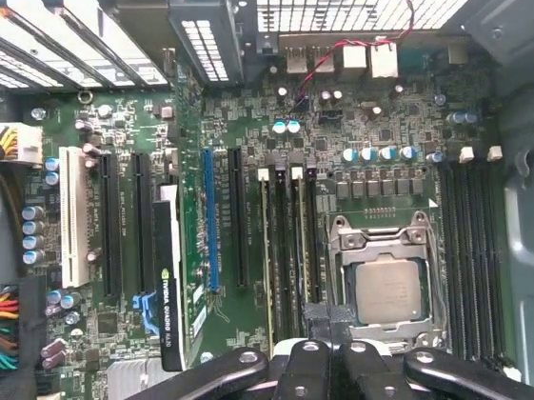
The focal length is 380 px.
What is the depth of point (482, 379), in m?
0.088
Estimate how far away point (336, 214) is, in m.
0.257
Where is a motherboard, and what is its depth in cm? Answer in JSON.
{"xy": [200, 213], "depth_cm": 21.8}
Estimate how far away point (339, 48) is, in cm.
23.8
